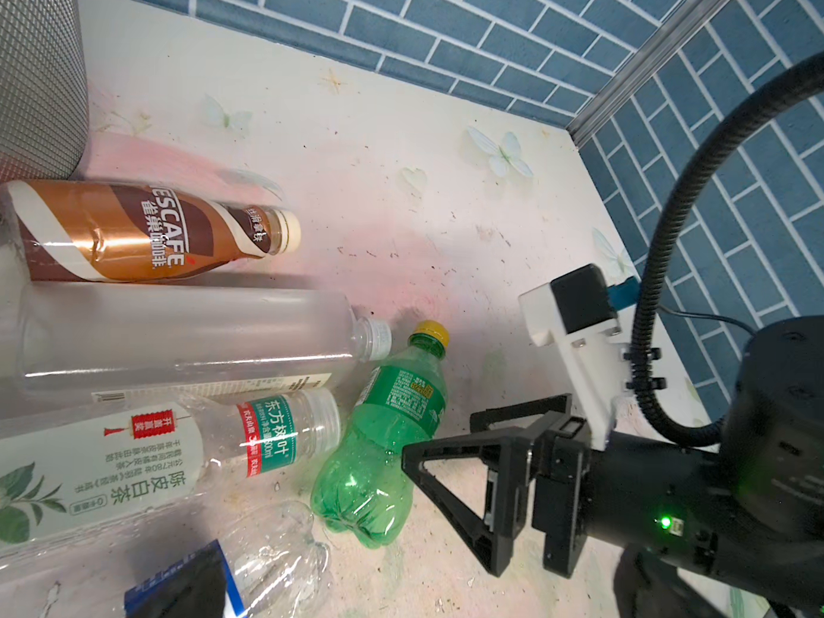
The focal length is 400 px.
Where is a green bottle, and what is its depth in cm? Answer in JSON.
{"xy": [364, 488], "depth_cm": 24.4}
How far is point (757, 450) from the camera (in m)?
0.146
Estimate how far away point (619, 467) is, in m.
0.206
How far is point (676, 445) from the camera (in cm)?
21.2
